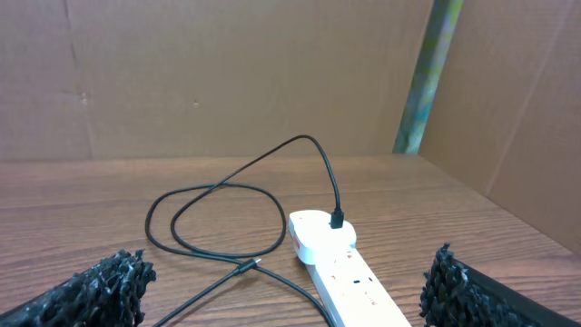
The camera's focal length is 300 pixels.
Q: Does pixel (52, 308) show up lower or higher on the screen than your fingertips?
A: lower
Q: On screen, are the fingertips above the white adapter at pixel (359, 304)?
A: yes
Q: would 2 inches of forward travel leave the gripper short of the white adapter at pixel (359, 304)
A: yes
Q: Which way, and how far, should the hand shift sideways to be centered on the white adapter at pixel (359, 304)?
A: right by 0.068 meters
